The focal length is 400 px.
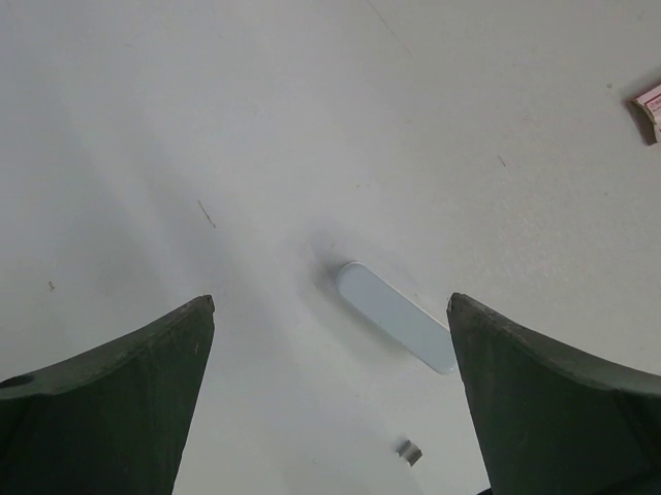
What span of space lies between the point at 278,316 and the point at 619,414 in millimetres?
279

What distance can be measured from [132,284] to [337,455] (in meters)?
0.22

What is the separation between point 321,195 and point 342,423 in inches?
7.39

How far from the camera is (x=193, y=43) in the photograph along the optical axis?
1.015 ft

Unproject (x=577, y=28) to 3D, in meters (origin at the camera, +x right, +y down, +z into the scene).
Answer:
(0.191, -0.175, 0.313)

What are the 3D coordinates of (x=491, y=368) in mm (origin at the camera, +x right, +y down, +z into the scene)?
(43, 32, 110)

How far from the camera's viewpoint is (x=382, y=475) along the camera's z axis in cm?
33.6

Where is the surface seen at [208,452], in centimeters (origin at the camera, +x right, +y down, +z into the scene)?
(-10.4, 16.7, 33.1)

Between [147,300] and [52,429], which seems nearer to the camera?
[52,429]

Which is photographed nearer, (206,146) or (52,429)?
(52,429)

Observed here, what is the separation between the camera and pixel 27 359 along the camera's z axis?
32.4 cm

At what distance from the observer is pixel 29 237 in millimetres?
318

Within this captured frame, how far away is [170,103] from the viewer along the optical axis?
1.024 feet

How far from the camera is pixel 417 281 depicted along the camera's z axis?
32.5 cm

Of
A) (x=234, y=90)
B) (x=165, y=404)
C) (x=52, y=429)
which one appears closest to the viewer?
(x=52, y=429)

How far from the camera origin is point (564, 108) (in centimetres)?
31.8

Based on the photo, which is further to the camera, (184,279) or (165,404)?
(184,279)

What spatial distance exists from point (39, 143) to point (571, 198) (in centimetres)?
42.5

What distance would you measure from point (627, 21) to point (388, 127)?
0.20m

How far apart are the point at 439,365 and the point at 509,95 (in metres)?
0.22

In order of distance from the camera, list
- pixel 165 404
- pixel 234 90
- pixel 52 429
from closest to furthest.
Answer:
pixel 52 429 < pixel 165 404 < pixel 234 90

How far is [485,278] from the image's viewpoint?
0.33 m

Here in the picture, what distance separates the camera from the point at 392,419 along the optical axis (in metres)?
0.33
